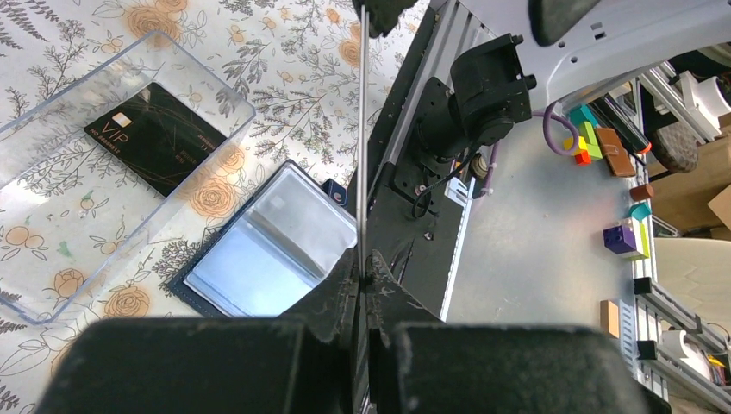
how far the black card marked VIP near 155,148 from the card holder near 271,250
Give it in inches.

around 5.0 inches

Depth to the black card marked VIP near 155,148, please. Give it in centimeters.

around 30.2 centimeters

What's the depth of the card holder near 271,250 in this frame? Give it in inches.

around 12.8 inches

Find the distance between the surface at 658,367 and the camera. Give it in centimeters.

around 57.5 centimeters

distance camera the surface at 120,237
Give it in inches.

around 10.9 inches

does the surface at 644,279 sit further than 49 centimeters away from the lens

yep

